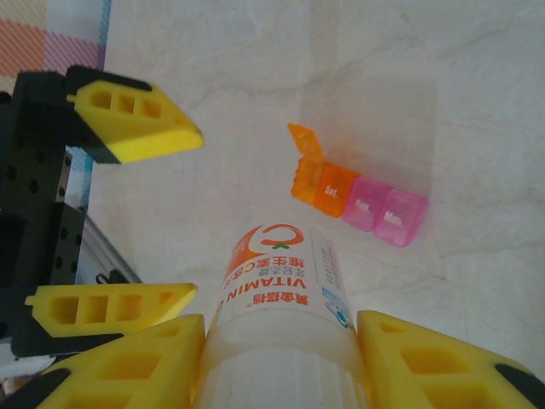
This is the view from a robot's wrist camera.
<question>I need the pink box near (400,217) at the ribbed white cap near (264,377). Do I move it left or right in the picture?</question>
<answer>left</answer>
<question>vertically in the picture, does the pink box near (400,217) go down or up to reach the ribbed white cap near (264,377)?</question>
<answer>down</answer>
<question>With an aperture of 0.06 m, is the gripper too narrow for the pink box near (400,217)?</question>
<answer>No</answer>
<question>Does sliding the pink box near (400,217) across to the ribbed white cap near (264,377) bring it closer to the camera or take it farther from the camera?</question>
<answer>closer</answer>
